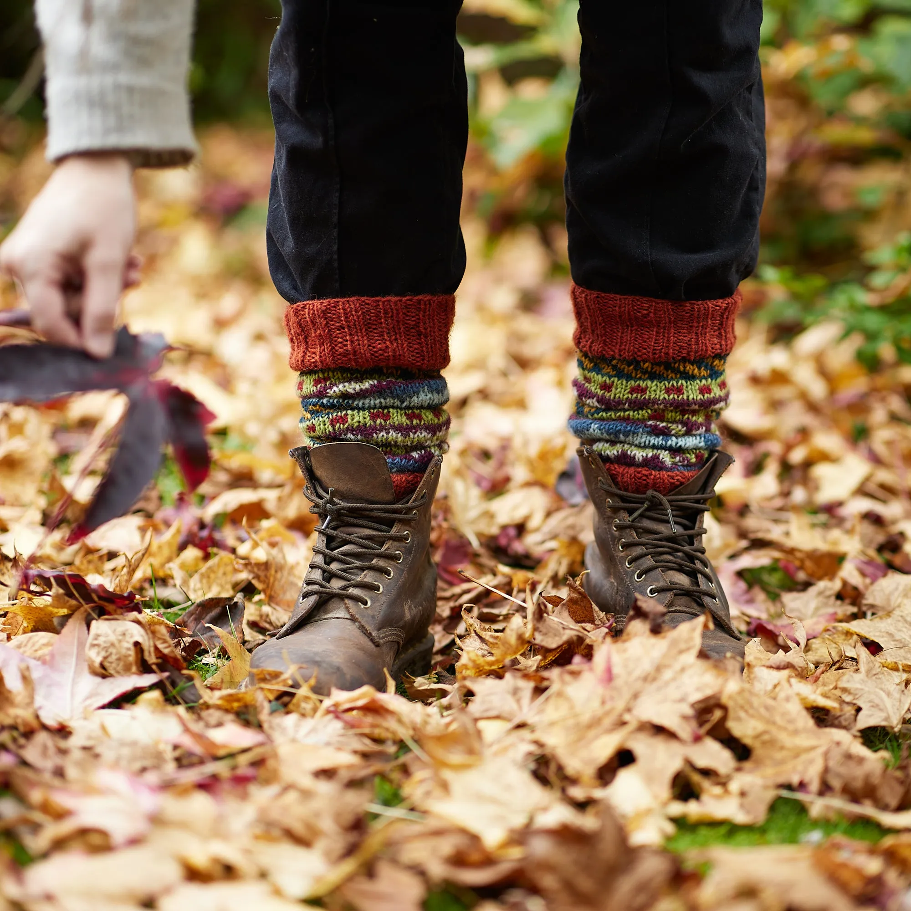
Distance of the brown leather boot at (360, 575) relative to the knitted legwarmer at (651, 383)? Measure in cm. 28.1
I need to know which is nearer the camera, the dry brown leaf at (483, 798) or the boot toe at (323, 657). dry brown leaf
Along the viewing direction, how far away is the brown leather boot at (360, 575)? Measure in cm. 105.1
